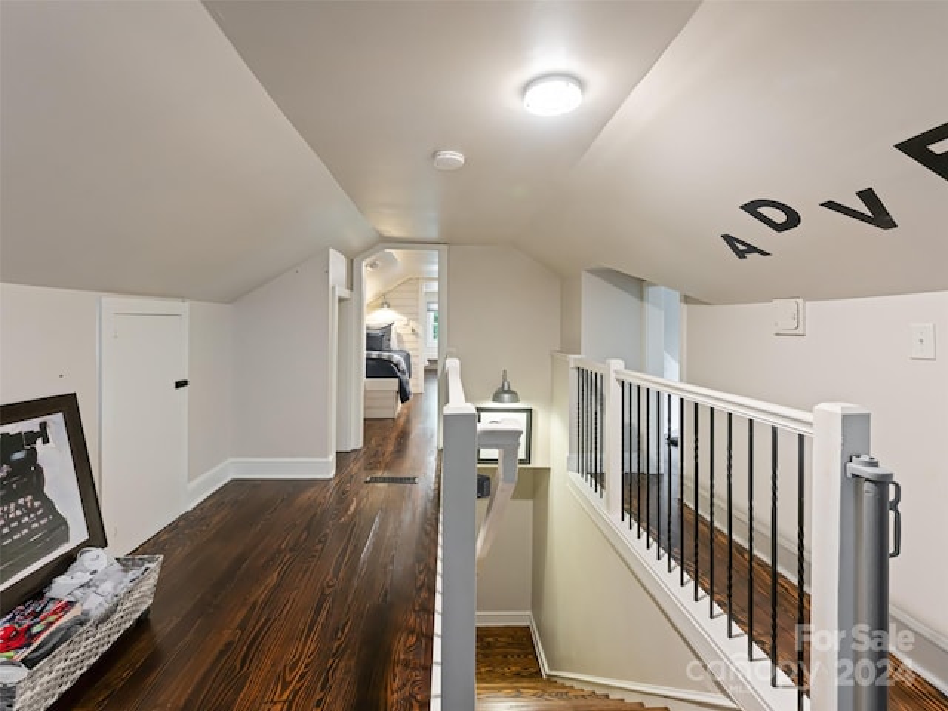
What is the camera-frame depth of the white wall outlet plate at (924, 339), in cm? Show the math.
Opposite edges: (923, 323), (923, 360)
Physical size across the line of sight ≈ 13.7 cm
Size in the image = 360 − 323 = 37 px
Focal length ≈ 490 px
Distance from the camera = focal length × physical size ÷ size in the image = 490 × 13.7 ÷ 37 = 181.4 cm
